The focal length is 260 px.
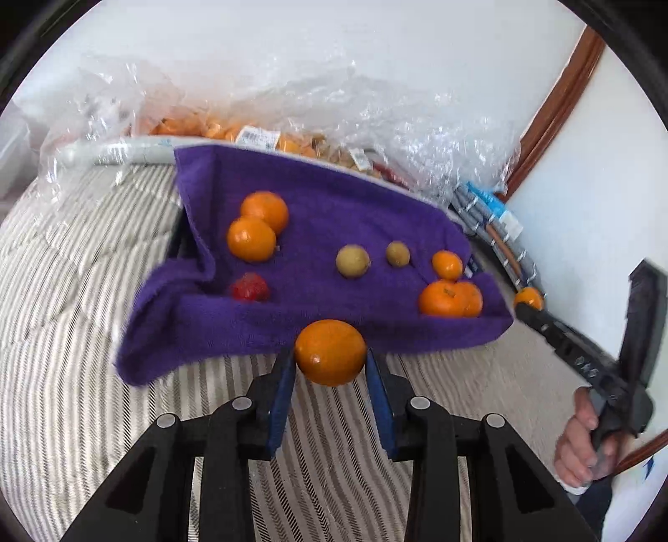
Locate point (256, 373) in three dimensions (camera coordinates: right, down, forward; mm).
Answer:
(-44, 49, 141)

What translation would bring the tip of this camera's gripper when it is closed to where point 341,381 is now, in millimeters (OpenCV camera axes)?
(5, 7, -19)

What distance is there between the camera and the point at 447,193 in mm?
364

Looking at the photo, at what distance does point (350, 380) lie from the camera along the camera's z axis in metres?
0.12

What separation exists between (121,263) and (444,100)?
0.48 metres

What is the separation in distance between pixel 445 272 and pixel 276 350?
0.679 feet

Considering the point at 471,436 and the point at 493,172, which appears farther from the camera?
the point at 493,172

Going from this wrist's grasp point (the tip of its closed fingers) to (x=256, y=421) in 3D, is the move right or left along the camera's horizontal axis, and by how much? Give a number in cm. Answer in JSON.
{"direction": "left", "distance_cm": 2.3}

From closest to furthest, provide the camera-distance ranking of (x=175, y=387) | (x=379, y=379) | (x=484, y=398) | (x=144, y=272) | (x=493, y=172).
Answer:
(x=379, y=379)
(x=175, y=387)
(x=144, y=272)
(x=484, y=398)
(x=493, y=172)

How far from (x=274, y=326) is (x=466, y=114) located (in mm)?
422

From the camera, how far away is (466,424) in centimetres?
6.8

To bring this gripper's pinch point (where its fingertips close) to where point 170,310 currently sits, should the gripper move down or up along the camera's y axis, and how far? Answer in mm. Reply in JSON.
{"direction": "up", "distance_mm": 25}

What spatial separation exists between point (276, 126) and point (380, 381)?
360 millimetres

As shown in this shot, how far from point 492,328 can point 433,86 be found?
1.344 feet

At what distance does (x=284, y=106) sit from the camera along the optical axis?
312 millimetres

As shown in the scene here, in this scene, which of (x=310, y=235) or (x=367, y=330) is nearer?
(x=367, y=330)

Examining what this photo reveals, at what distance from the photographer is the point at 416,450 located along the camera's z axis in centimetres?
6.3

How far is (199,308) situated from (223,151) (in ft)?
0.63

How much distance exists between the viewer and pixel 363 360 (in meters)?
0.12

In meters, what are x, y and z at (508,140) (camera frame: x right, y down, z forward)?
(0.300, -0.252, 0.300)

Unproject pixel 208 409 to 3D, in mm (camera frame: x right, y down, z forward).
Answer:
(-65, 64, 116)

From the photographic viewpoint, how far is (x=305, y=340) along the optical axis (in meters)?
0.12

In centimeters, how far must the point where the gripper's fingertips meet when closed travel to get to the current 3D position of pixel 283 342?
3.0

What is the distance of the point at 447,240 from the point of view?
0.33 meters

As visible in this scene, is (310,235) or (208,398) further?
(310,235)

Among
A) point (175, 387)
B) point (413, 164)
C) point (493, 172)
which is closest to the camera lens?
point (175, 387)

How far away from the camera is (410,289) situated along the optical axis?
0.797 ft
